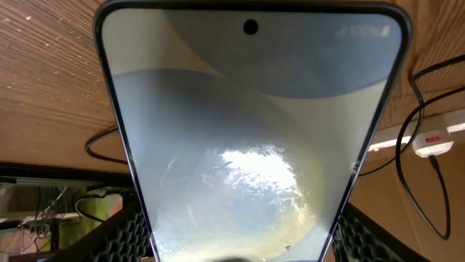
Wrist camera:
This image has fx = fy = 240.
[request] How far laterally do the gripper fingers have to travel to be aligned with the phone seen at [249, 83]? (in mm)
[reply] Right 5 millimetres.
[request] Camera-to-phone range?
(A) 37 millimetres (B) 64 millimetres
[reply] (B)
